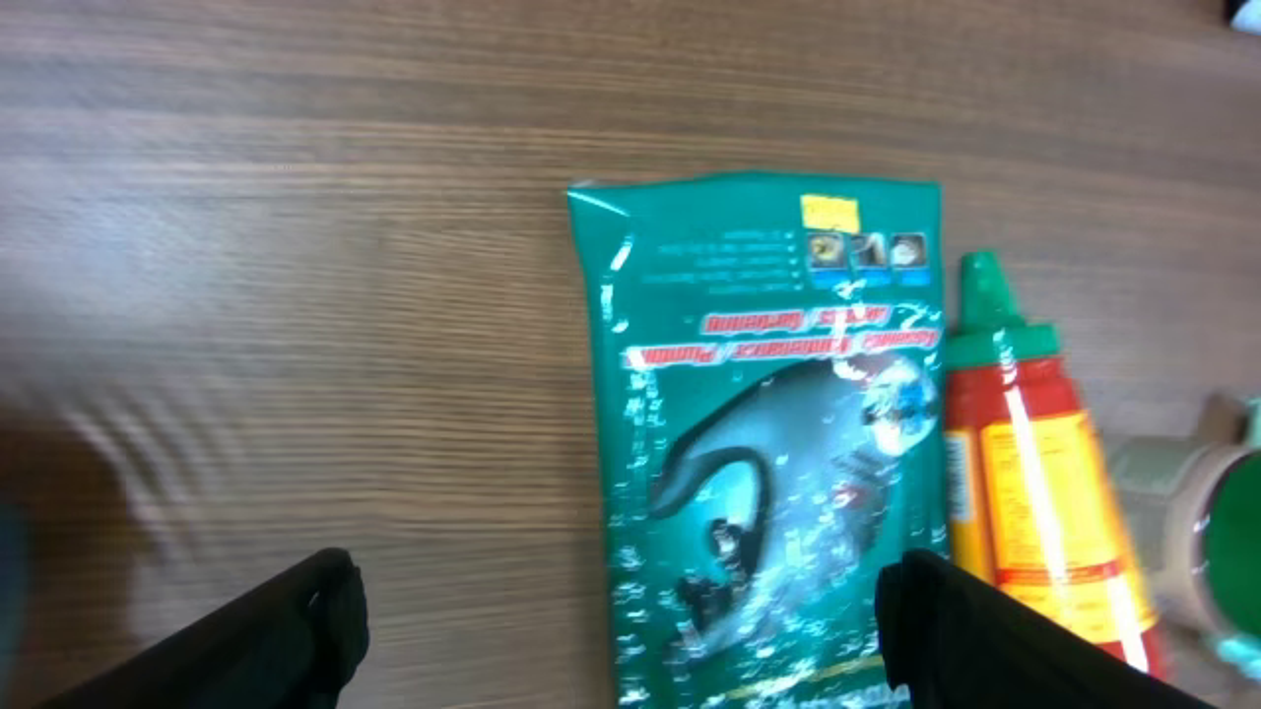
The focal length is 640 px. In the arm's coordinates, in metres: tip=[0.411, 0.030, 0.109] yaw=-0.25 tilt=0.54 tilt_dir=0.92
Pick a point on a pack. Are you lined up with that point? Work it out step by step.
Pack: pixel (763, 274)
Spot straight below the gripper: (544, 467)
Error right in the image ≈ 0.070 m
Error up in the image ≈ 0.065 m
Image right, in the arm's axes = (cos(yaw), sin(yaw)) = (cos(-0.25), sin(-0.25)) = (0.969, -0.247)
Image up, in the arm's axes = (-sin(yaw), cos(yaw)) = (0.247, 0.969)
Move = error right * image right + error up * image up = 0.070 * (0.969, -0.247) + 0.065 * (0.247, 0.969) = (0.084, 0.046) m
Target = tip + move = (0.411, 0.030) + (0.084, 0.046) = (0.495, 0.076) m
Length of the move = sqrt(0.084^2 + 0.046^2) = 0.096 m
Lined up (within 0.02 m)? 0.096 >= 0.02, so no
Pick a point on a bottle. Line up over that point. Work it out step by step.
Bottle: pixel (1039, 540)
Spot straight below the gripper: (544, 467)
Error right in the image ≈ 0.159 m
Error up in the image ≈ -0.021 m
Image right, in the arm's axes = (cos(yaw), sin(yaw)) = (cos(-0.25), sin(-0.25)) = (0.969, -0.247)
Image up, in the arm's axes = (-sin(yaw), cos(yaw)) = (0.247, 0.969)
Move = error right * image right + error up * image up = 0.159 * (0.969, -0.247) + (-0.021) * (0.247, 0.969) = (0.149, -0.060) m
Target = tip + move = (0.411, 0.030) + (0.149, -0.060) = (0.560, -0.030) m
Length of the move = sqrt(0.149^2 + (-0.060)^2) = 0.161 m
Lined up already (within 0.02 m)? 0.161 >= 0.02, so no
